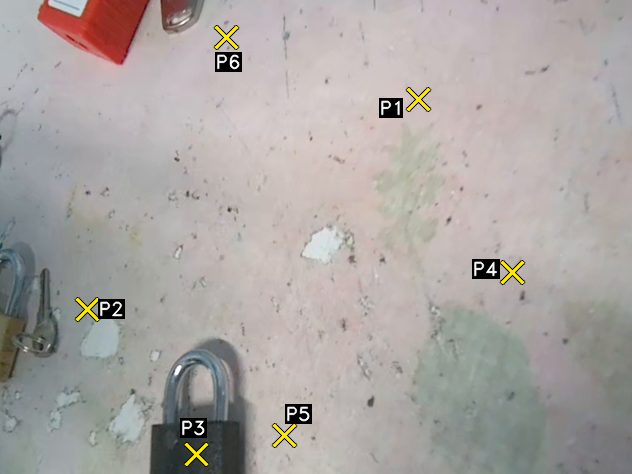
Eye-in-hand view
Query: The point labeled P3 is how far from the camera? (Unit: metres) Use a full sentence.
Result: Seen from the camera, the point labeled P3 lies at a depth of 0.158 m.
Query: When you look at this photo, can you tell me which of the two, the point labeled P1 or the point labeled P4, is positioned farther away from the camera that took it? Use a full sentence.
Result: In this photo, of the point labeled P1 and the point labeled P4, the more distant one is the point labeled P1.
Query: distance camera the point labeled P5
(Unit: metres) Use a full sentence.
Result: The point labeled P5 sits 0.159 m from the camera.
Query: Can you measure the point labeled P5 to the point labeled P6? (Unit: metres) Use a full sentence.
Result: As the crow flies, the point labeled P5 to the point labeled P6 is 0.140 m.
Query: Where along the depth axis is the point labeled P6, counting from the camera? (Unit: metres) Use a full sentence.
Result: Relative to the camera, the point labeled P6 sits at a depth of 0.222 m.
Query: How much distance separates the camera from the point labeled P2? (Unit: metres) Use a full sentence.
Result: From the lens, the point labeled P2 is about 0.222 m away.
